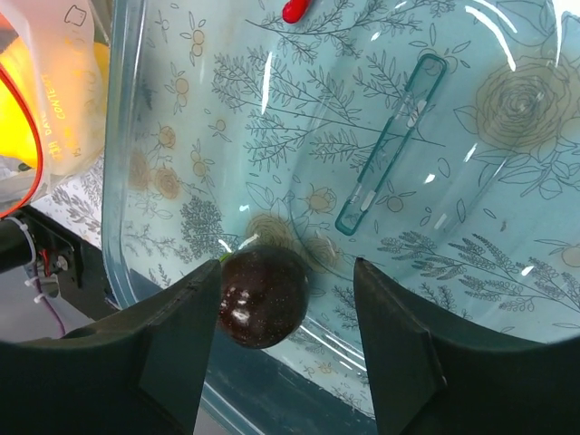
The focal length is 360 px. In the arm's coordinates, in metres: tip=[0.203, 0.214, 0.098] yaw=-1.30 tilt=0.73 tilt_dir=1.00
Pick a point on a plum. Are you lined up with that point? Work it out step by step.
Plum: at (265, 281)
Where the gripper would land if it went straight down: (360, 212)
Offset right in the image ~ -0.038 m
Offset up in the image ~ -0.036 m
Image right, in the arm's axes = (cos(yaw), sin(yaw)) = (cos(-1.30), sin(-1.30)) = (0.267, -0.964)
Image up, in the arm's axes = (-sin(yaw), cos(yaw)) = (0.964, 0.267)
Move = offset right * image right + offset up * image up = -0.038 * (0.267, -0.964) + (-0.036) * (0.964, 0.267) = (-0.045, 0.027) m
Goal = tip + move = (0.203, 0.214) + (-0.045, 0.027) = (0.158, 0.241) m
Length of the move = sqrt((-0.045)**2 + 0.027**2) = 0.052 m
Lined up (within 0.02 m)? 0.052 >= 0.02, so no
